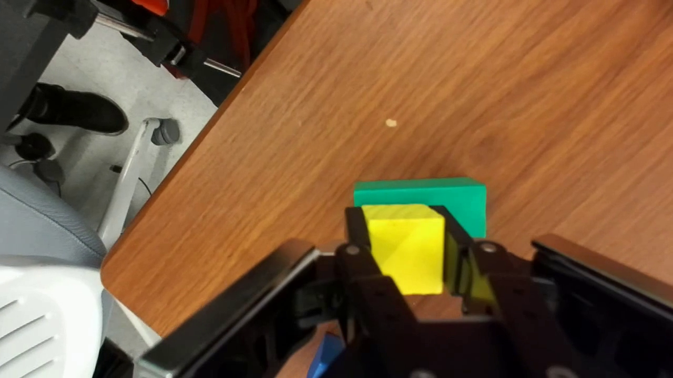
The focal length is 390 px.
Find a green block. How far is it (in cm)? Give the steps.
Position in the image: (469, 207)
Edge pixels: (373, 181), (485, 211)
Apparent span = sqrt((485 - 373)^2 + (211 - 181)^2) = 116 px
Actual span ≈ 5.6 cm
Depth = focal length * actual span / apparent span = 390 * 5.6 / 116 = 18.8 cm
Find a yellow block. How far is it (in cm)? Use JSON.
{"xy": [407, 254], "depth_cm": 14.7}
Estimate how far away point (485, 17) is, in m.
0.187
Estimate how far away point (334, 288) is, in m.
0.119
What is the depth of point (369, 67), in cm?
19.8
